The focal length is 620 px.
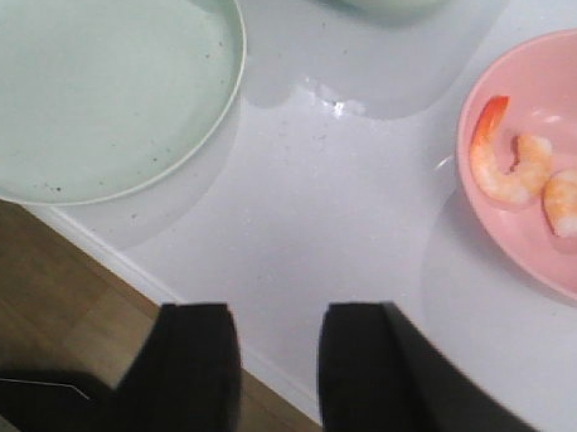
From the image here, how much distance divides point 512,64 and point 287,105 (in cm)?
11.9

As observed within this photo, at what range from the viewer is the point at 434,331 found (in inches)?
12.17

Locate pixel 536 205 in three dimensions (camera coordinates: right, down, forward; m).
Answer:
(0.125, -0.005, 0.322)

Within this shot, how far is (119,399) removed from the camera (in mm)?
85

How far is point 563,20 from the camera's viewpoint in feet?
1.216

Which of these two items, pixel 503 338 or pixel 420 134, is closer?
pixel 503 338

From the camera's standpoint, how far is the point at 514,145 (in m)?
0.324

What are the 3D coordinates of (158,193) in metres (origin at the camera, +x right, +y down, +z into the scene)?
(-0.070, -0.012, 0.331)

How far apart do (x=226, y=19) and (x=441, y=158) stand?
0.481 ft

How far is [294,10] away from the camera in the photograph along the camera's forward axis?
1.217 ft

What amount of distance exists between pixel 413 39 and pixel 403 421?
0.317 meters

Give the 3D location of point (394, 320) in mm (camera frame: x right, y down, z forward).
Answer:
(17, 17, 104)

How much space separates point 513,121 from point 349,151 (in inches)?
3.34

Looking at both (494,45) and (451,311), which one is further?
(494,45)

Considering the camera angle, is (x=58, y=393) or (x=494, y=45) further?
(x=58, y=393)

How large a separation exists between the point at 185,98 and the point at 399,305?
161 mm

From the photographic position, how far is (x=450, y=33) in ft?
1.204

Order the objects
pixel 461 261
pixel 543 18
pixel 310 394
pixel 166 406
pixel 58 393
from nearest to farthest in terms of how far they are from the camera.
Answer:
pixel 166 406, pixel 310 394, pixel 461 261, pixel 543 18, pixel 58 393

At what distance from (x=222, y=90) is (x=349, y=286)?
0.129 m

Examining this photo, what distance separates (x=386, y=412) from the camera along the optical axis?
0.275ft

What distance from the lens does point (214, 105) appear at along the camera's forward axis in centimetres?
34.0

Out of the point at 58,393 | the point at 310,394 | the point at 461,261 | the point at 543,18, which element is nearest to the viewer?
the point at 310,394

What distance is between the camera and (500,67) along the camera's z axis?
292 mm
